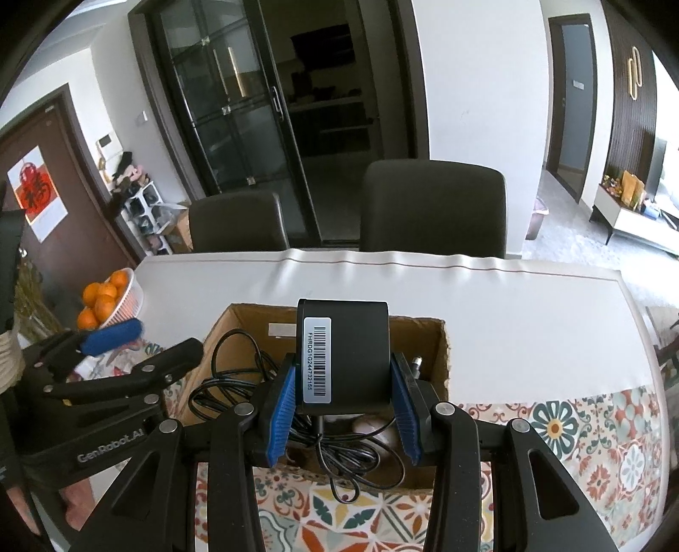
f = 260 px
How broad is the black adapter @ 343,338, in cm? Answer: roughly 4.1 centimetres
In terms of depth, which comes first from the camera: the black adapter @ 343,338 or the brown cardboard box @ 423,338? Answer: the black adapter
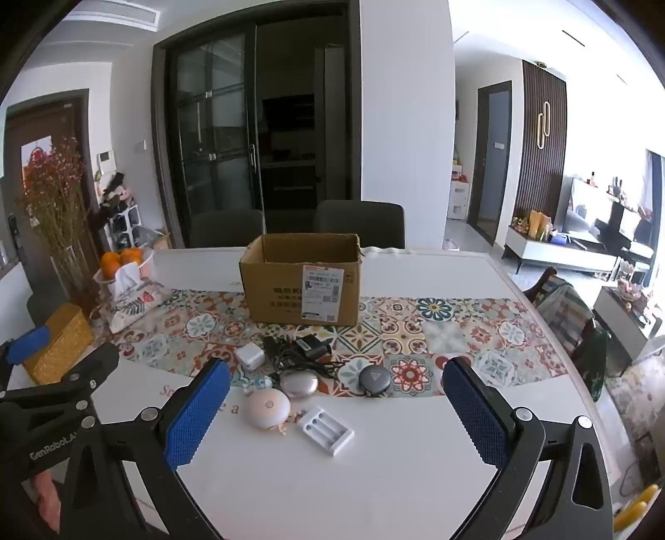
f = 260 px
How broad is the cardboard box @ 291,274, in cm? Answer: roughly 23.1 centimetres
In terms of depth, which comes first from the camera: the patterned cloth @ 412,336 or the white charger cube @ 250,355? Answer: the white charger cube
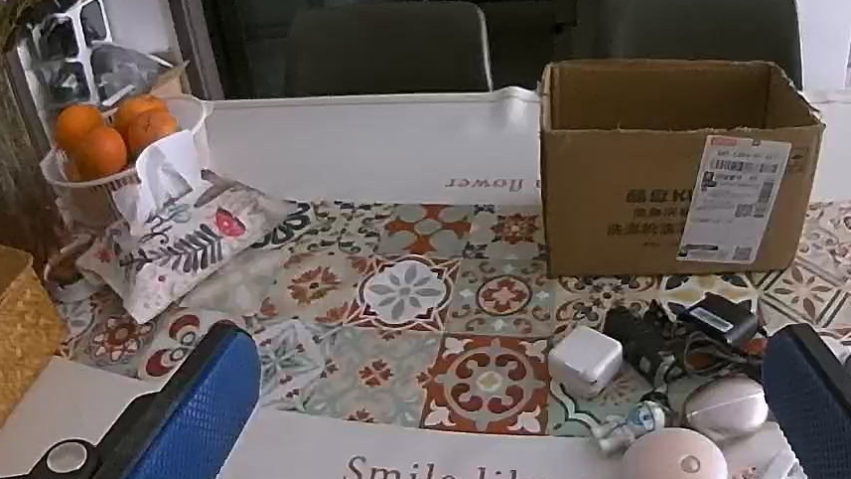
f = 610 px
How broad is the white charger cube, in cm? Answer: roughly 5.1 centimetres
